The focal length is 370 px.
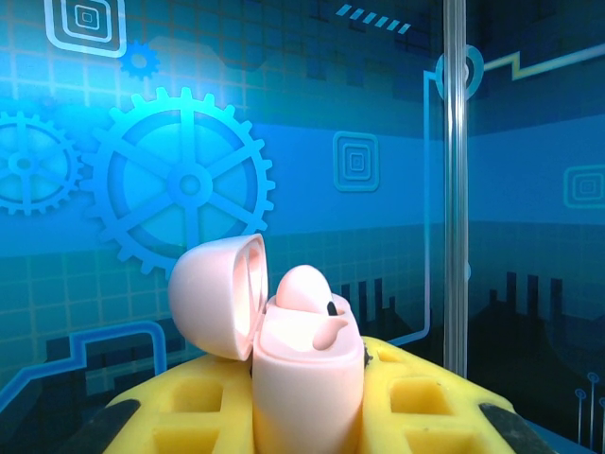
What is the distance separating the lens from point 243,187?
610mm

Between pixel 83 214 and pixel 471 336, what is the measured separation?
2.736ft

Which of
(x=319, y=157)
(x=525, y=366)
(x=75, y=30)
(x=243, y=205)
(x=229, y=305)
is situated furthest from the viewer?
(x=525, y=366)

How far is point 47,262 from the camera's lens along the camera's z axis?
1.544ft

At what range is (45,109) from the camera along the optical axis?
46.4 cm

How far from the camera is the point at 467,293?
2.819ft

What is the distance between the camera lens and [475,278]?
847mm

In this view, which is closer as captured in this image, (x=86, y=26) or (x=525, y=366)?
(x=86, y=26)

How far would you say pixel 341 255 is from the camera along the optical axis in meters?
0.720

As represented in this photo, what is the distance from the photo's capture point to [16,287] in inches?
17.86

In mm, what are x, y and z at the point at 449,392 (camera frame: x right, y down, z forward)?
(25, 29, 63)

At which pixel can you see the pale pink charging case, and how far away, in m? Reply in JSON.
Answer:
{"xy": [307, 378], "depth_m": 0.057}

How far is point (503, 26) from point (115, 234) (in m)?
0.837

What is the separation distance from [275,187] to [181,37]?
0.890 feet

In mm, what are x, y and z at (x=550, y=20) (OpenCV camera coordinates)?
(465, -386, 683)

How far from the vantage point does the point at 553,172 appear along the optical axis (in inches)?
27.31

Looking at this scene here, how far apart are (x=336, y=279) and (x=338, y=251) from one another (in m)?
0.055
